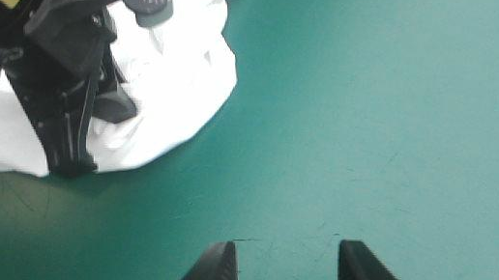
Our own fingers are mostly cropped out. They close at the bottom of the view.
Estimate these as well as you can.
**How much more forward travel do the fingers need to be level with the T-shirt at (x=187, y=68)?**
30.1 cm

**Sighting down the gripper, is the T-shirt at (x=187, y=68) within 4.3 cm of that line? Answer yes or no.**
no

